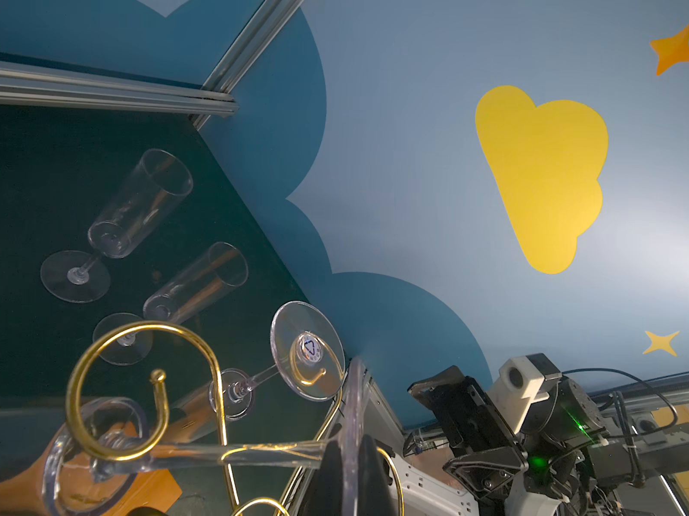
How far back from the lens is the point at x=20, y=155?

40.2 cm from the camera.

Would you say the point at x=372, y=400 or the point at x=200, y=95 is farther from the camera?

It would be the point at x=372, y=400.

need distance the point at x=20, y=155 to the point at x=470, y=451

Somewhere around 68.0 cm.

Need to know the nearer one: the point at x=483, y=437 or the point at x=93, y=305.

The closer one is the point at x=483, y=437.

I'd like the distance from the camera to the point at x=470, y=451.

Maybe 33.2 cm.

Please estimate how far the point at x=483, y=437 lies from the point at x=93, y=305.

Best guess: 52.4 cm.

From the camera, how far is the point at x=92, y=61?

Approximately 45.3 cm.

